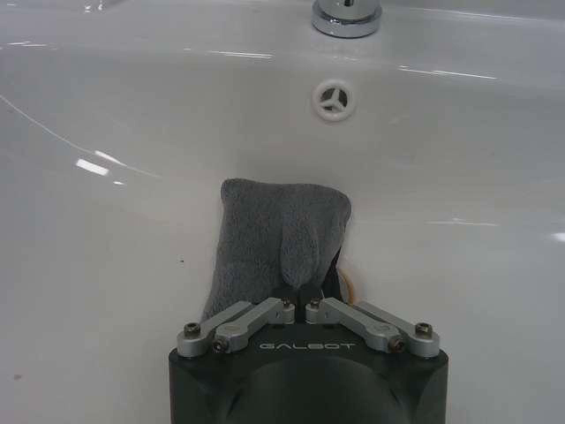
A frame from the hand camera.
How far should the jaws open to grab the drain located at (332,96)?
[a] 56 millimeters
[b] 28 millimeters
[b] 28 millimeters
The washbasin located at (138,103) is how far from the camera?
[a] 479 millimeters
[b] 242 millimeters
[b] 242 millimeters
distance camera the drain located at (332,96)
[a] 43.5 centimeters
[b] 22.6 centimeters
[b] 22.6 centimeters
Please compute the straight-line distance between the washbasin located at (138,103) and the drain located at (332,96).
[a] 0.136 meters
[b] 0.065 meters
[a] 0.136 meters
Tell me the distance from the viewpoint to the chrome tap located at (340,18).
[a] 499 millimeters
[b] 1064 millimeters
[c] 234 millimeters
[c] 234 millimeters
